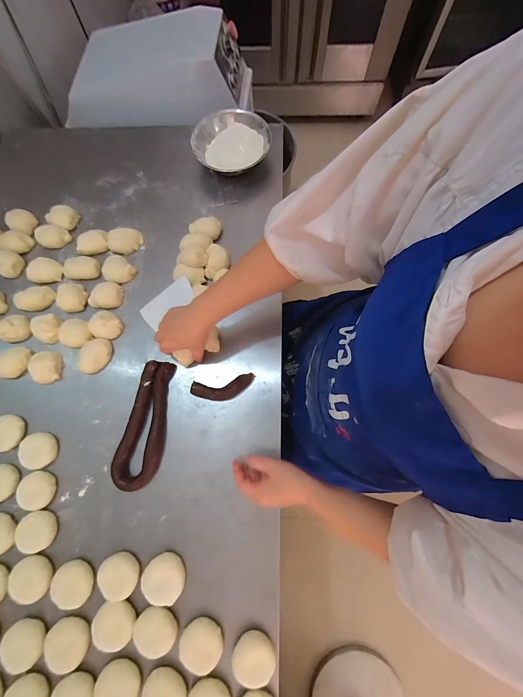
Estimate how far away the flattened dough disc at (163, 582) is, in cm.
46.1
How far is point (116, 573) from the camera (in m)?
0.455
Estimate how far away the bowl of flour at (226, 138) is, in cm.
66.8
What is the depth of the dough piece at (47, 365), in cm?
55.6
